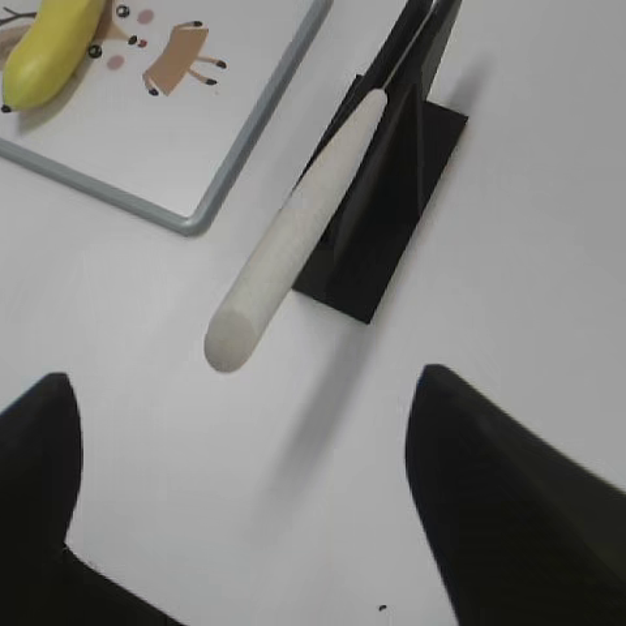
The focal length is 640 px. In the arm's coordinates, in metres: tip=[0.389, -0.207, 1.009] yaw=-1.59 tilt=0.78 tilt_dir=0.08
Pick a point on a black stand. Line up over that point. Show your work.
Black stand: at (387, 196)
Where the gripper would land: (281, 488)
Offset right in the picture: about 0.069 m
Offset up in the picture: about 0.166 m
Picture right, in the arm's axes = (cos(yaw), sin(yaw)) = (cos(-1.59), sin(-1.59)) = (-0.019, -1.000)
Picture up, in the arm's axes = (-sin(yaw), cos(yaw)) = (1.000, -0.019)
Move = offset right * picture right + offset up * picture up = 0.069 * (-0.019, -1.000) + 0.166 * (1.000, -0.019) = (0.165, -0.072) m
Goal = tip + move = (0.389, -0.207) + (0.165, -0.072) = (0.554, -0.279) m
Distance to move = sqrt(0.165^2 + (-0.072)^2) = 0.180 m
Already lined up (within 0.02 m)? 0.180 >= 0.02, so no
